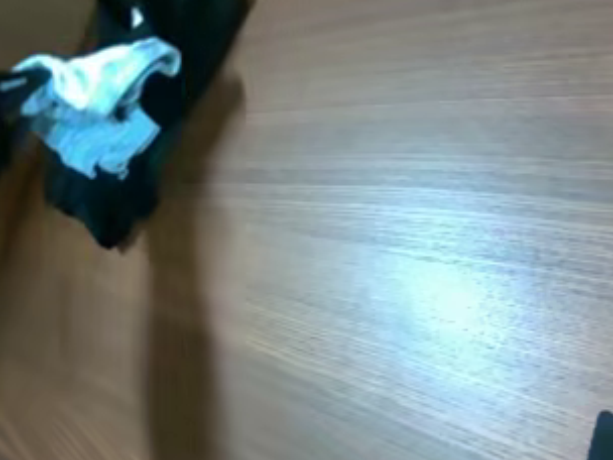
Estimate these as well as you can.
Prompt: How far does the camera sit from the pale garment seen at 101,103?
a: 47.8in b: 97.4in c: 23.4in d: 198.4in
Response: c: 23.4in

Prompt: How far is the spot at 130,458 from where the picture was taken?
a: 3.6in b: 12.2in c: 22.3in d: 6.6in
Response: c: 22.3in

Prompt: Estimate the distance that separates the spot at 198,388 and the pale garment seen at 101,103.
a: 5.9in b: 10.6in c: 19.1in
Response: b: 10.6in

Prompt: What is the true 3D distance from the spot at 505,343 to the spot at 593,364?
a: 2.0in b: 3.0in c: 4.5in d: 6.7in
Response: a: 2.0in

Prompt: Which is closer to where the photo was taken from, the spot at 505,343 or the spot at 335,354?
a: the spot at 335,354 b: the spot at 505,343
Response: b: the spot at 505,343

Prompt: For the spot at 198,388 and the spot at 593,364, which is farther from the camera?
a: the spot at 593,364 b: the spot at 198,388
Response: b: the spot at 198,388

